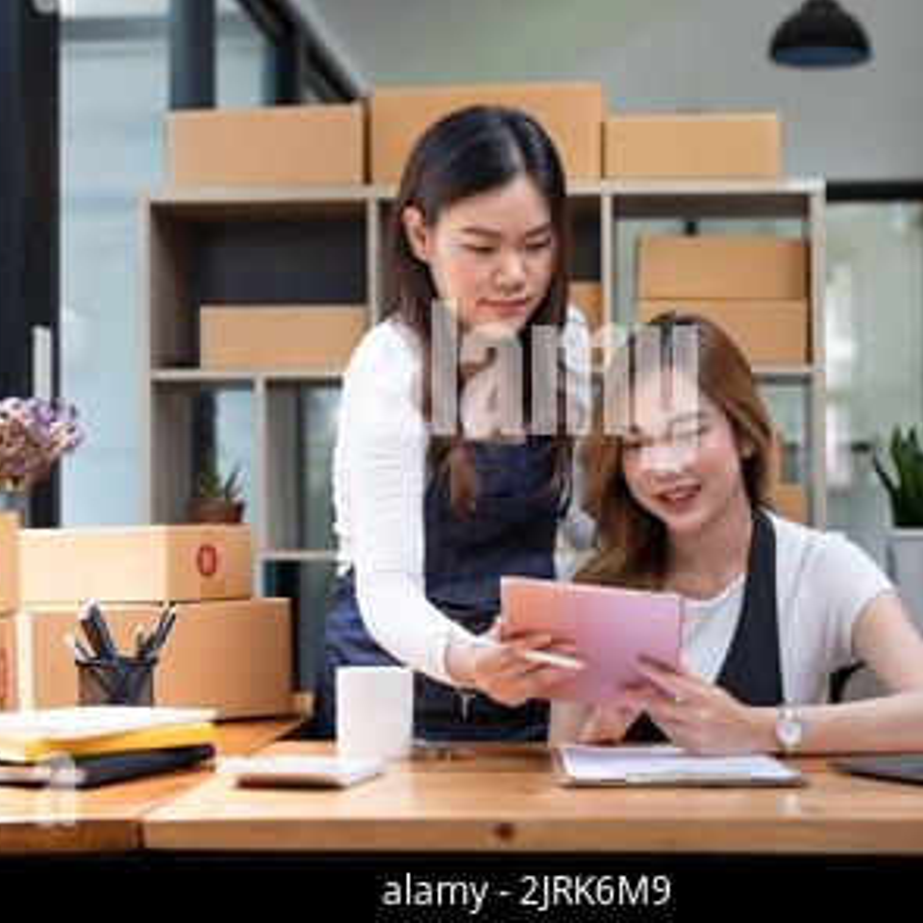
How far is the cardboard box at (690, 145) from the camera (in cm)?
380.7
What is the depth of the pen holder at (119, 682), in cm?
214.6
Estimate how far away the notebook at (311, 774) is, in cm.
173.4
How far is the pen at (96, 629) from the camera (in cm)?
214.1
